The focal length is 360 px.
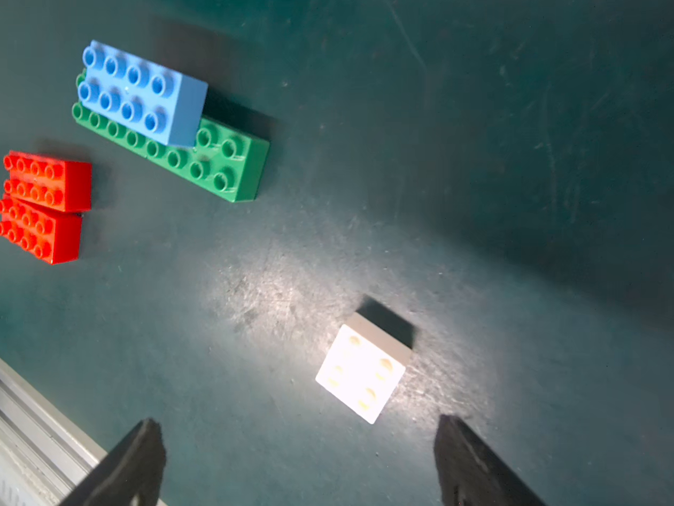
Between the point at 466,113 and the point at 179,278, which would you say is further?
the point at 179,278

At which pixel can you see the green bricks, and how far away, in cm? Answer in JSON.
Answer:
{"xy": [230, 160], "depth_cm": 17.7}

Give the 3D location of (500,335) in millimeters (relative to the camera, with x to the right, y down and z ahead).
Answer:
(70, 34, 173)

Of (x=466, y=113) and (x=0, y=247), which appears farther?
(x=0, y=247)

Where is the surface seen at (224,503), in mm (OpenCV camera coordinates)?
(-74, 152, 230)

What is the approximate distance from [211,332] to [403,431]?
120mm

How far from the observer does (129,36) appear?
21.1cm

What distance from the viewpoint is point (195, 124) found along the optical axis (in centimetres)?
17.6

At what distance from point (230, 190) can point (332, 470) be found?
0.505 feet

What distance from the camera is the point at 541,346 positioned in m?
0.169

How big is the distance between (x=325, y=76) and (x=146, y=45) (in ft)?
0.405

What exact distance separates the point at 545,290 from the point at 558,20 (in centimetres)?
10.1

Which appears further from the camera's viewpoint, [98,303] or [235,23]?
[98,303]

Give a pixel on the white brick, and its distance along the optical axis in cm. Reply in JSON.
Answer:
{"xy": [362, 371], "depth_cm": 17.0}

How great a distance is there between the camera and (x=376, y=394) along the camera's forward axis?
0.559 ft

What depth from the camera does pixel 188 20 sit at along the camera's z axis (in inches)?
7.78

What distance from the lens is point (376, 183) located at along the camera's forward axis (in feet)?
0.588

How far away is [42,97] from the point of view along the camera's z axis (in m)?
0.240

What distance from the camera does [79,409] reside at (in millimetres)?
266
